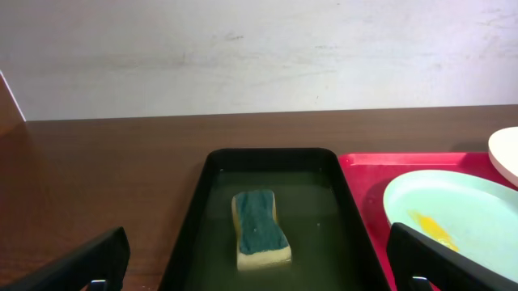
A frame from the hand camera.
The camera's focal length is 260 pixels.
To grab the plate located at (454, 205), should the gripper move toward the right or left side of the image? Right.
To slide the red tray located at (371, 169) toward the centre of the photo, which side of it should I push, left or right? Right.
